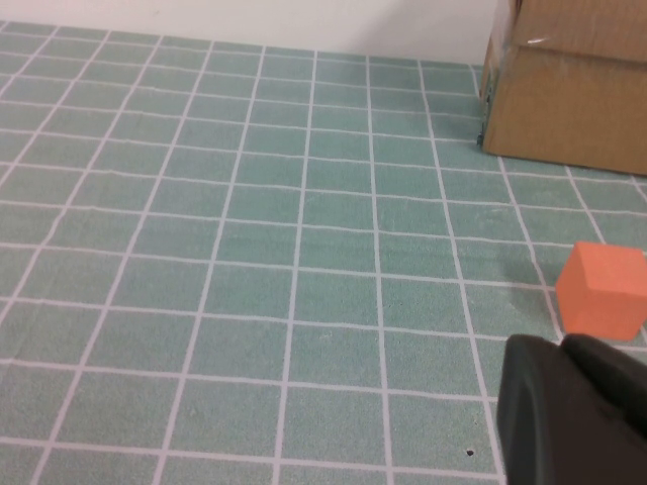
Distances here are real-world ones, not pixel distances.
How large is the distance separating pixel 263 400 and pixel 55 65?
1.291 ft

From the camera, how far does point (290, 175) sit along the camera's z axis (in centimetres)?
43.5

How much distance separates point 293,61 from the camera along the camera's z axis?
1.887 ft

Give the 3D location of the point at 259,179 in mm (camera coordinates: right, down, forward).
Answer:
(-42, -54, 428)

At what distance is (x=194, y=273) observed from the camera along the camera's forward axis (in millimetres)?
354

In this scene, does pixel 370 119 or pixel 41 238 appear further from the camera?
pixel 370 119

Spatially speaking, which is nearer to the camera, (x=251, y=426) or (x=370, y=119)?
(x=251, y=426)

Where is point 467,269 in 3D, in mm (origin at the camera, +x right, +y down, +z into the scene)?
(89, 8, 372)

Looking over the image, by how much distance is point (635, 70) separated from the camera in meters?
0.412

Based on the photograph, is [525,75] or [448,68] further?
[448,68]

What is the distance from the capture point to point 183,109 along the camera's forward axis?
0.494 metres

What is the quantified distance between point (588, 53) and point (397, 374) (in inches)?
10.25

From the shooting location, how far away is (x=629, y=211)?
0.430 metres

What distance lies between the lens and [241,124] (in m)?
0.482

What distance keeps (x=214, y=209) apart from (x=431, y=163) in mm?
169

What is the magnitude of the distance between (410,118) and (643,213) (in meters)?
0.189

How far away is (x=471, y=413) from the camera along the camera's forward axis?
293 mm

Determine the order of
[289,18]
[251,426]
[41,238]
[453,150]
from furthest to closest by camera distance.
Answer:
1. [289,18]
2. [453,150]
3. [41,238]
4. [251,426]

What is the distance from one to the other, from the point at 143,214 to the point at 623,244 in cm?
31.0

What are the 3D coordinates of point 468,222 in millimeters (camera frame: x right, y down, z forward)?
(99, -22, 408)

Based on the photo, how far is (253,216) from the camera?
396 mm

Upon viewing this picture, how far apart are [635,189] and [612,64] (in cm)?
9.6

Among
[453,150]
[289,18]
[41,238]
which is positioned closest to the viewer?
[41,238]
